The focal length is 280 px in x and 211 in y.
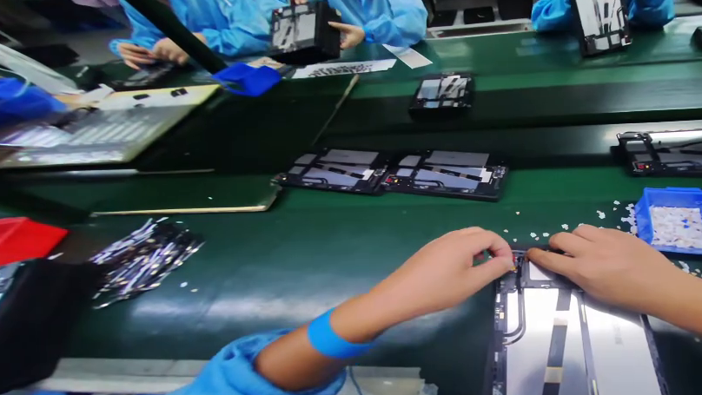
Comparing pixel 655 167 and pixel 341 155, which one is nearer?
pixel 655 167

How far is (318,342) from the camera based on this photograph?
245 millimetres

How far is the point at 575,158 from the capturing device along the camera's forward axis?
0.454 metres

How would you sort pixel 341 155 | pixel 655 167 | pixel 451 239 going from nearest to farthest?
pixel 451 239 < pixel 655 167 < pixel 341 155

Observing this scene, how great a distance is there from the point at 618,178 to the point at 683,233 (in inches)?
6.93

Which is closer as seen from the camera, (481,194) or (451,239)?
(451,239)

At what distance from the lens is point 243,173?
82.7cm

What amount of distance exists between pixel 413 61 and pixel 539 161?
74.3 centimetres

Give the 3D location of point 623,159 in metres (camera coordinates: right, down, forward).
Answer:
(0.506, -0.115, 0.398)

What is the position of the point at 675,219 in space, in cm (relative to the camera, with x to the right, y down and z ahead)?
(50.3, 3.8, 28.0)

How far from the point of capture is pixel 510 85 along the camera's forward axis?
0.754 meters

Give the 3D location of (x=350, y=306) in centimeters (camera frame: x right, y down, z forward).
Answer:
(-0.2, 12.0, 25.3)

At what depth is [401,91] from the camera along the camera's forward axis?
868mm

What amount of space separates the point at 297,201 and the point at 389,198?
0.655 ft

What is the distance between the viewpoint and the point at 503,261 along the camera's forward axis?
234 millimetres

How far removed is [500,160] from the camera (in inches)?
20.60

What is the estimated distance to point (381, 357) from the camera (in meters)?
0.401

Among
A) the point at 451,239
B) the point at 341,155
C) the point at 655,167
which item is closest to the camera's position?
the point at 451,239

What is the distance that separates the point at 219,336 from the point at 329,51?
926 millimetres

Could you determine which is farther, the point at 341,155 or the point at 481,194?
the point at 341,155

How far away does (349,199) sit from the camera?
641 mm

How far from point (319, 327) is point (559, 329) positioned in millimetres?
215

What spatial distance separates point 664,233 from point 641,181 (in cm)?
15.0
